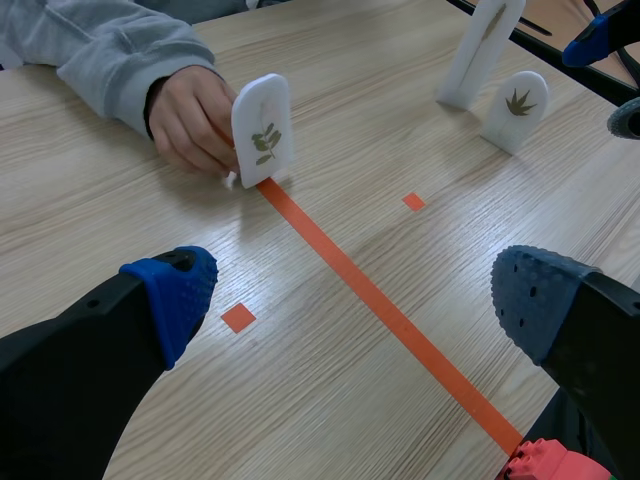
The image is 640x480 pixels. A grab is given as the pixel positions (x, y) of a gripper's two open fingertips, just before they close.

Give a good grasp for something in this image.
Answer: [[220, 137], [298, 97]]

